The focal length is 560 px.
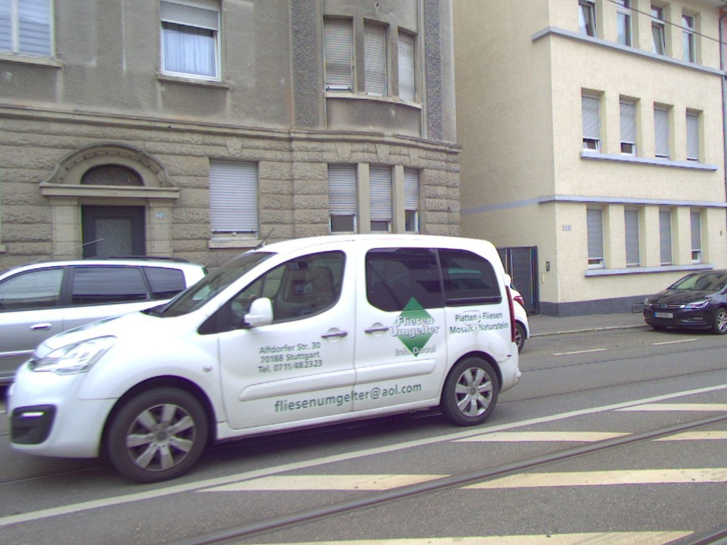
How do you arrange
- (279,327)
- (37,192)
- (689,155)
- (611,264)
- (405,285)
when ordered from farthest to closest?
(689,155), (611,264), (37,192), (405,285), (279,327)

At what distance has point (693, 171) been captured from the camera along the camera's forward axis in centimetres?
1849

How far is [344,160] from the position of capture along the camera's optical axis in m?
12.9

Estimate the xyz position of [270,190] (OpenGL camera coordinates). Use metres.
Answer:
(-2.00, 1.72, -12.29)

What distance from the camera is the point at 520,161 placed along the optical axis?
16.4 meters

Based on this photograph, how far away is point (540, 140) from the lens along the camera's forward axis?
15676 mm

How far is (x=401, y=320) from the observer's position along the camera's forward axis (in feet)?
16.1

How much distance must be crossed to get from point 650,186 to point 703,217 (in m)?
3.10

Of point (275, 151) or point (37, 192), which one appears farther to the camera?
point (275, 151)

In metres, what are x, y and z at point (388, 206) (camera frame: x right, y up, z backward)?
(0.61, 1.50, -13.25)

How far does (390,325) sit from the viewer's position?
4.85 meters

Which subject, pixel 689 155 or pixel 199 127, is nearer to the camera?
pixel 199 127

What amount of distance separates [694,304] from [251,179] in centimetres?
1034

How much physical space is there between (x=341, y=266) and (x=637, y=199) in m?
15.2

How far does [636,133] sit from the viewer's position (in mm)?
17259

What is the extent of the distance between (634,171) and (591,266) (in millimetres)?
3585

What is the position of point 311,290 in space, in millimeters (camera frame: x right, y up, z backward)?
(-424, -138, -4652)

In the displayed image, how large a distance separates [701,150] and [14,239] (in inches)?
796

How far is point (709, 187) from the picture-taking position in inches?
745

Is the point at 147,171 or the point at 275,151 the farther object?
the point at 275,151

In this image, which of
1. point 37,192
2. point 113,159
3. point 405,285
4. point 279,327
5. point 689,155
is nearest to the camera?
point 279,327

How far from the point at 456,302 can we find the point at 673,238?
16.0m

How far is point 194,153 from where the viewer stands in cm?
1153
